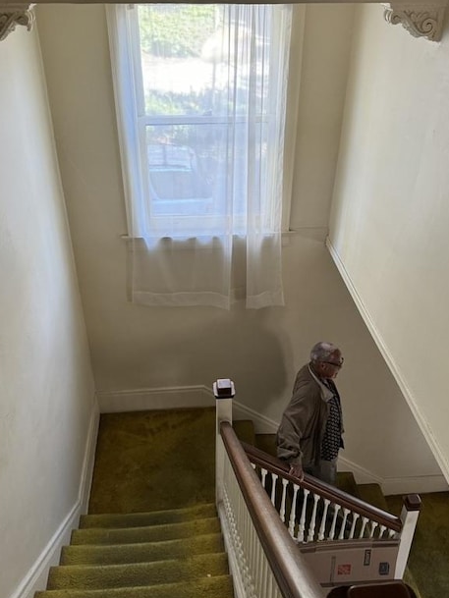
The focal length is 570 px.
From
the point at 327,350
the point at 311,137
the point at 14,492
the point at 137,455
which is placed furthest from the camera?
the point at 137,455

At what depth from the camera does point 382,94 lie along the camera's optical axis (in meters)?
2.76

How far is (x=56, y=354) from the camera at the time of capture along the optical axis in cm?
305

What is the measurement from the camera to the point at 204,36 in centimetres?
306

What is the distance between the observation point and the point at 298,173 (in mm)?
3613

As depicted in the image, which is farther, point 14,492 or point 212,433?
point 212,433

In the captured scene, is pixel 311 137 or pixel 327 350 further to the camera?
pixel 311 137

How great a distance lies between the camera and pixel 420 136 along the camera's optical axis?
2326 mm

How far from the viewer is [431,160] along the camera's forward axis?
222 centimetres

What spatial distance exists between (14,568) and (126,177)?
2.18m

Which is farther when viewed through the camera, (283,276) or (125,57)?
(283,276)

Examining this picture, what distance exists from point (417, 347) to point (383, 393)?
2264 mm

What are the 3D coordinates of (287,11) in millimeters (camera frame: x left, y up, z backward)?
(-331, 1515, -3031)

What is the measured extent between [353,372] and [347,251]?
135cm

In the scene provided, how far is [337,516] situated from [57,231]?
2202 millimetres

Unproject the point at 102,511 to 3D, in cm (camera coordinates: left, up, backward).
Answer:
(80, -139, -376)

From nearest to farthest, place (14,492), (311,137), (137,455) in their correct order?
(14,492) < (311,137) < (137,455)

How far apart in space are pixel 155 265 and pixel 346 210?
129 centimetres

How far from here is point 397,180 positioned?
2.57 meters

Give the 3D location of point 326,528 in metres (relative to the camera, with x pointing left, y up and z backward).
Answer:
(-0.56, -1.27, -3.15)

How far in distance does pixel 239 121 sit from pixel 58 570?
2521 mm

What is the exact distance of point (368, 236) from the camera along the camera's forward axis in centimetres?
298

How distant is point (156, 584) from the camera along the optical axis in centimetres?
246
